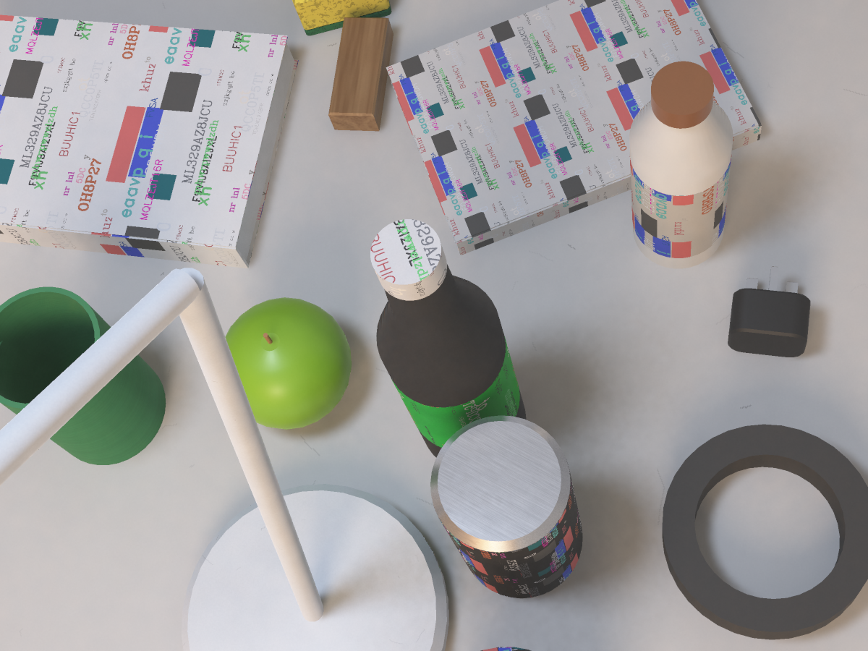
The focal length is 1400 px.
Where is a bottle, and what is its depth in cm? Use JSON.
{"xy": [680, 168], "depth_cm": 70.2}
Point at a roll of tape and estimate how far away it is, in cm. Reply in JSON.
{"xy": [793, 459], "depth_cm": 73.3}
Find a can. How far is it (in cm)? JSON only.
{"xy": [508, 505], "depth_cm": 64.7}
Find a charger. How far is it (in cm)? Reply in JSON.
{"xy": [769, 319], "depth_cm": 75.3}
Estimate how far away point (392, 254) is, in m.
0.581
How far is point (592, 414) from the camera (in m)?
0.784
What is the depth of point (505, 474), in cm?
65.2
